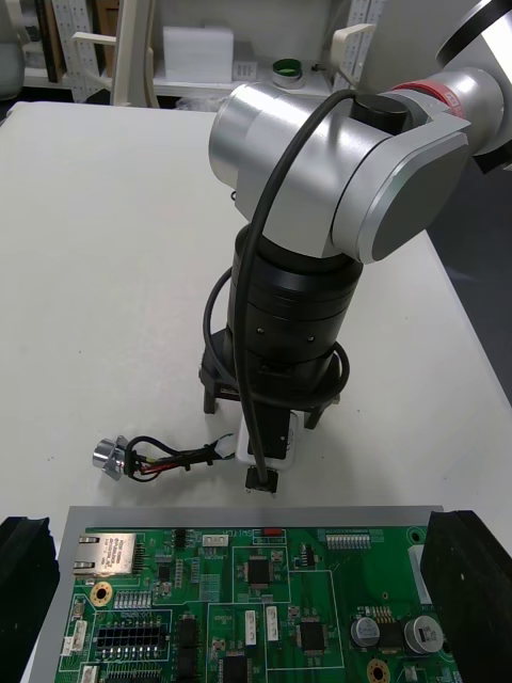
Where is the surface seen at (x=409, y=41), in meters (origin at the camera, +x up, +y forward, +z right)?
(1.102, 1.524, 0.577)

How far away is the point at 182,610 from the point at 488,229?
2547 mm

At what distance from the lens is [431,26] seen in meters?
1.47

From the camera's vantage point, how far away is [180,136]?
780mm

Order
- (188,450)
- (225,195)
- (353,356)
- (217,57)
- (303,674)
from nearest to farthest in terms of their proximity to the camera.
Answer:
(303,674) < (188,450) < (353,356) < (225,195) < (217,57)

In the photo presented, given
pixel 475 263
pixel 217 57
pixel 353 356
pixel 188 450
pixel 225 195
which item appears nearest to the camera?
pixel 188 450

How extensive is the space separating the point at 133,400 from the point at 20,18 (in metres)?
2.52

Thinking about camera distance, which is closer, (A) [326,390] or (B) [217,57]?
(A) [326,390]

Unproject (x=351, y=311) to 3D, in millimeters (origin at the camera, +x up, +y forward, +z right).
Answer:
(36, 526, 124)

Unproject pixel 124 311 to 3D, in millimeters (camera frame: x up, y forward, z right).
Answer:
(34, 495, -152)

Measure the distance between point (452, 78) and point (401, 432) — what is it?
1.015 feet

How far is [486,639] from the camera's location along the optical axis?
0.08 m

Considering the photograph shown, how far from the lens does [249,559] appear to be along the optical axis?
0.19 meters

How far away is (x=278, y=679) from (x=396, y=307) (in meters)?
0.44

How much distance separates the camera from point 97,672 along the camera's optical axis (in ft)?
0.53

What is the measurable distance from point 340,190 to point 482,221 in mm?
2495

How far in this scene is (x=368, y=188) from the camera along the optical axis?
198mm

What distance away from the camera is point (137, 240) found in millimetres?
577

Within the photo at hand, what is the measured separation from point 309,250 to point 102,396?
286mm

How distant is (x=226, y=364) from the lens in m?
0.33

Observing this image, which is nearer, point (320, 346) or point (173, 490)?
point (320, 346)

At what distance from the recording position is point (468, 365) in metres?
0.48

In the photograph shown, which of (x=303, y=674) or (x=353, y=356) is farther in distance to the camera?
(x=353, y=356)
